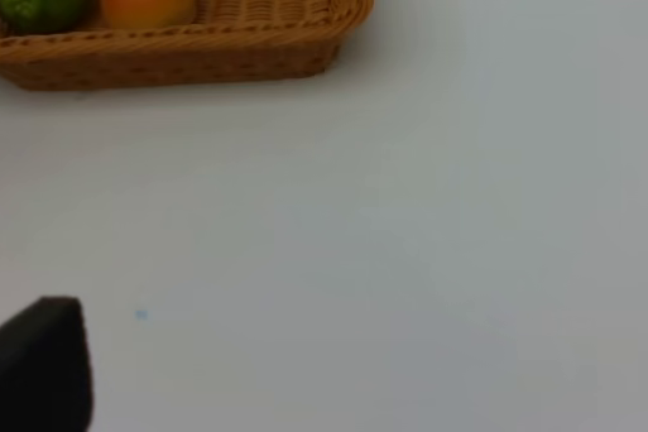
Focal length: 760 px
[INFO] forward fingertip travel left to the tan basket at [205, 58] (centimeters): 39
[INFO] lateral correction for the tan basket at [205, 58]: left
